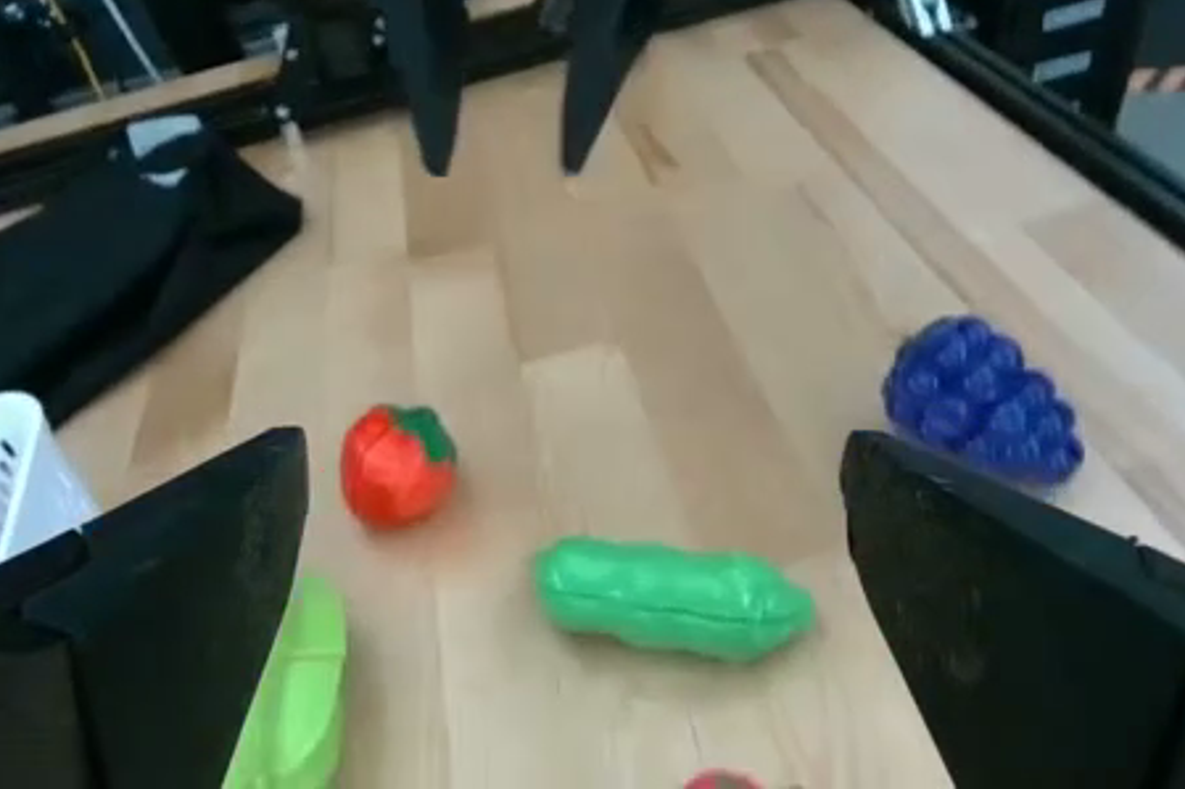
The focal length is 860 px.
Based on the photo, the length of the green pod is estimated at 86 millimetres.
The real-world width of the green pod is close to 30 millimetres.
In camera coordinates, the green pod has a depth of 257 millimetres.
